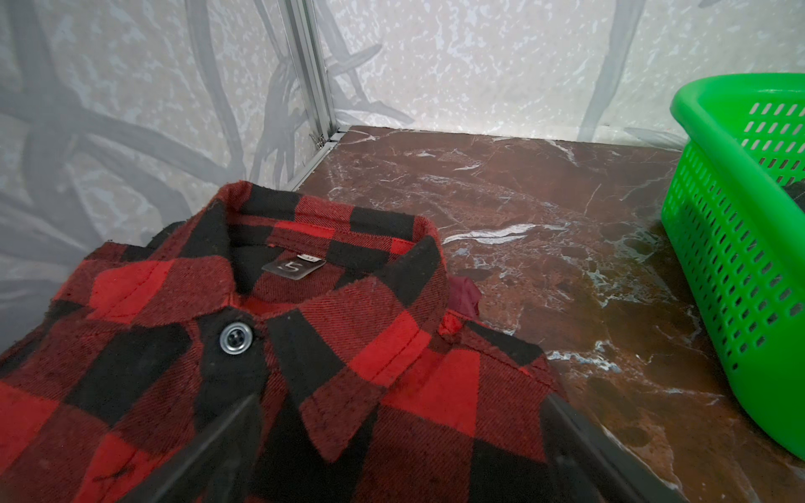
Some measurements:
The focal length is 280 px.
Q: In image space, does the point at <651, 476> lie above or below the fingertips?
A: below
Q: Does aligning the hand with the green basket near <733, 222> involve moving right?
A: yes
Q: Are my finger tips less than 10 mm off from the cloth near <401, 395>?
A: no
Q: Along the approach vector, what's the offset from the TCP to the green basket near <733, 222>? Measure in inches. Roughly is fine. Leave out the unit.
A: 3
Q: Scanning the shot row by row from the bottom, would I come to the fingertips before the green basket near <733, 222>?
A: yes
